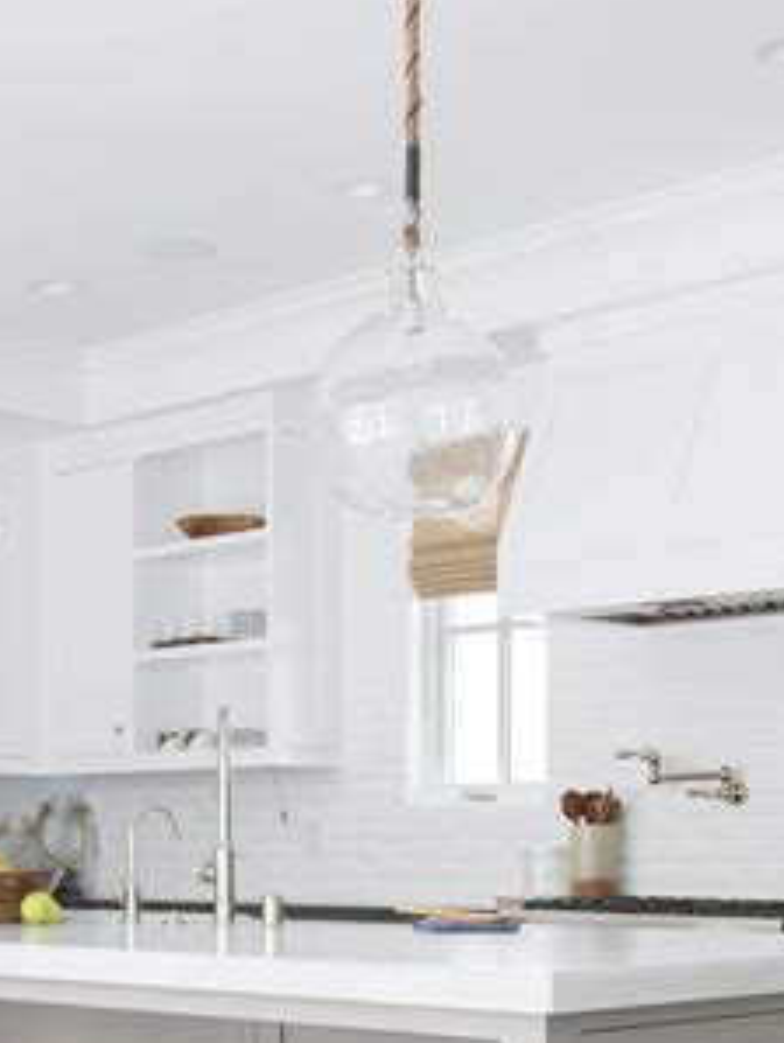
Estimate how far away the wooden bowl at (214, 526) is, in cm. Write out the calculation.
Edge pixels: (174, 528), (266, 518)
Physical span ≈ 32.8 cm
Apparent span = √((266 − 174)² + (528 − 518)²) = 93 px
Focal length ≈ 2070 px
Distance from the camera = focal length × physical span ÷ apparent span = 2070 × 32.8 ÷ 93 = 730.1 cm
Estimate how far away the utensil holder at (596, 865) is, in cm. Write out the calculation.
Edge pixels: (596, 823), (596, 899)
Physical span ≈ 23.4 cm
Apparent span = 899 − 823 = 76 px
Distance from the camera = focal length × physical span ÷ apparent span = 2070 × 23.4 ÷ 76 = 637.3 cm
